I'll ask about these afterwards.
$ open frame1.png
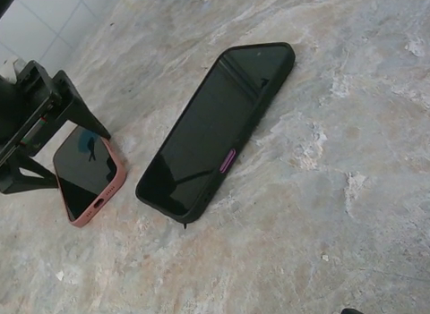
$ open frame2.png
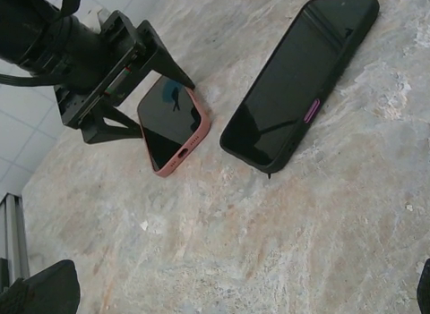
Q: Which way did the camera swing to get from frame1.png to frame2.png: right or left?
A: left
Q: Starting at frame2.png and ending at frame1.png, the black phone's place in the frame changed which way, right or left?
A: left
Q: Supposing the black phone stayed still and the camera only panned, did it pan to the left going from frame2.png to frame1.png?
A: no
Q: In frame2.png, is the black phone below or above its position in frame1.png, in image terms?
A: above
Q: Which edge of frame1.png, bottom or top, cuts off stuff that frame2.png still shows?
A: bottom
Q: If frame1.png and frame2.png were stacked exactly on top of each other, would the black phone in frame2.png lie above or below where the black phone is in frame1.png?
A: above
